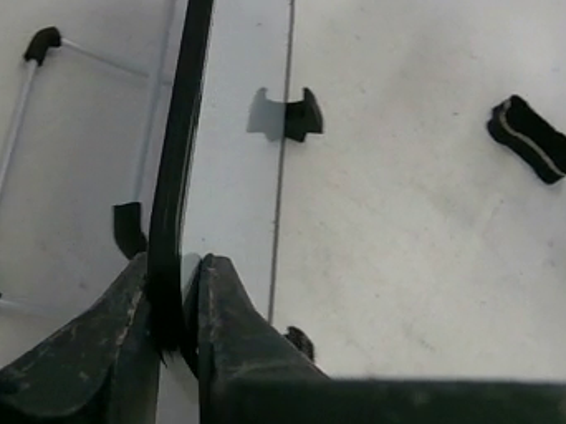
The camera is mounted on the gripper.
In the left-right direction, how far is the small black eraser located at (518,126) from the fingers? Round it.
Just about 10 inches right.
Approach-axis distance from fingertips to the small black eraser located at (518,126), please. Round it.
11 inches or so.
